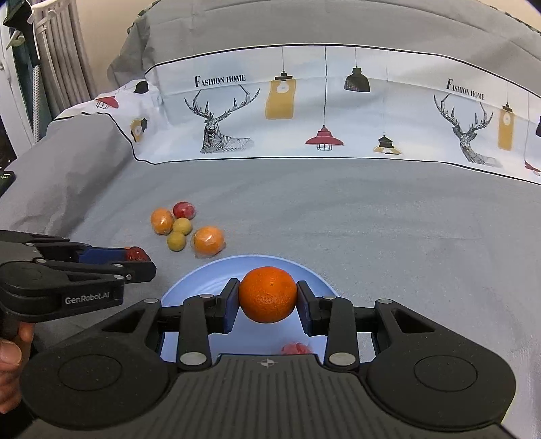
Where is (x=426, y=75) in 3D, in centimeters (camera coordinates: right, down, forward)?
(35.8, -34.5, 41.5)

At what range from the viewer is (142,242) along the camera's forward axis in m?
0.35

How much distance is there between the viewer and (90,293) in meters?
0.12

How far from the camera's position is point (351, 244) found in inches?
12.35

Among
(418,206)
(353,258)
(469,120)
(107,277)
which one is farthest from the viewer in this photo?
(469,120)

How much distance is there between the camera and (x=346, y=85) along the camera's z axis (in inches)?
18.38

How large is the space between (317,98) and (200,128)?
28.8cm

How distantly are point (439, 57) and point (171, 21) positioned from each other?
2.164 ft

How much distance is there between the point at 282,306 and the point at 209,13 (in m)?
0.66

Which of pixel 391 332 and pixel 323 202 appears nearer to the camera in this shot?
pixel 391 332

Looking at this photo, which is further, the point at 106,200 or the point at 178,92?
the point at 178,92

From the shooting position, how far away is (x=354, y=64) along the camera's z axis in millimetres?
449

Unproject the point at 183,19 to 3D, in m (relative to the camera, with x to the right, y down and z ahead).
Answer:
(-0.217, -0.522, 0.446)

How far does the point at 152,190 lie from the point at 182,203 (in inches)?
4.89

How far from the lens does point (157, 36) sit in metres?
0.47

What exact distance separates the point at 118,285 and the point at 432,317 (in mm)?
297

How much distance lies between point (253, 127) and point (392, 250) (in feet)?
1.32

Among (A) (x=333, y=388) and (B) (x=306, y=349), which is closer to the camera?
(A) (x=333, y=388)

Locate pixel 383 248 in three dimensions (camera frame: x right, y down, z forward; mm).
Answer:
(147, 27, 302)

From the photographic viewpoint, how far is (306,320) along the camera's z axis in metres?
0.10

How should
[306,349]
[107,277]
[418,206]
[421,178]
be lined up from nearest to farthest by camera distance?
[107,277] → [306,349] → [418,206] → [421,178]

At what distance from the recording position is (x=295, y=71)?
0.49m

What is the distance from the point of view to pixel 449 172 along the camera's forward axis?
0.40m
